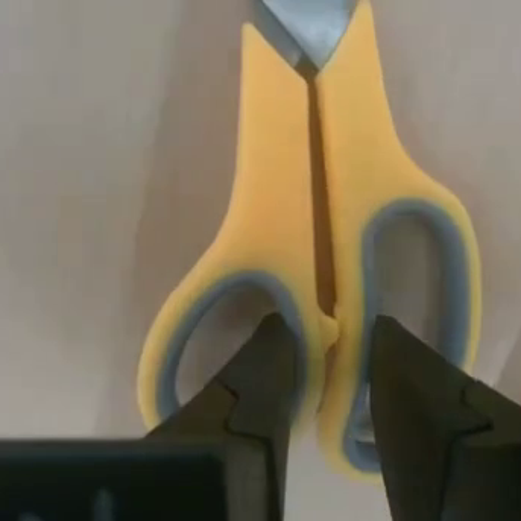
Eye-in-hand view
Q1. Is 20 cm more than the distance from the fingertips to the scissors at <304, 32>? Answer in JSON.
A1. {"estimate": true}

